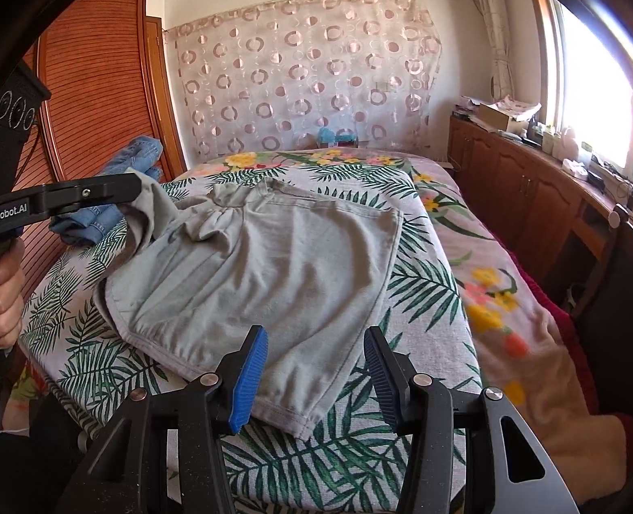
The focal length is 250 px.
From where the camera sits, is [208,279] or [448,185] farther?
[448,185]

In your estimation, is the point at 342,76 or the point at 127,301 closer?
the point at 127,301

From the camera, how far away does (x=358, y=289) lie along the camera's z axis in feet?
0.661

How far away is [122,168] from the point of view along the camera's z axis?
36.5 centimetres

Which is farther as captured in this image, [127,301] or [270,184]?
[270,184]

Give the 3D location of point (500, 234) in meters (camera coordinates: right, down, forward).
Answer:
(1.085, -0.149, 1.205)

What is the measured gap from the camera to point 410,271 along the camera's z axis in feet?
0.719

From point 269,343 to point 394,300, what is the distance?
10.3 cm

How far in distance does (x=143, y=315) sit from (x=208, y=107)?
225.4 centimetres

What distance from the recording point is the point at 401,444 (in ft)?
0.363

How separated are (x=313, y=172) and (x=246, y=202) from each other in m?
0.145

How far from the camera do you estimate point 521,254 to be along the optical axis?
1.010 metres

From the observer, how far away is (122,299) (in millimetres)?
193

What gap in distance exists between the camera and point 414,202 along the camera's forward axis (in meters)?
0.313

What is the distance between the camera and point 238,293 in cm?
20.9

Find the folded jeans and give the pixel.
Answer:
[89,226]

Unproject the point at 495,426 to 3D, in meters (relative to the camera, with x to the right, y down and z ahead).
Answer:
(0.052, 0.048, 0.046)

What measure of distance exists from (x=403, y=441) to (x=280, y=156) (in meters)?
1.432
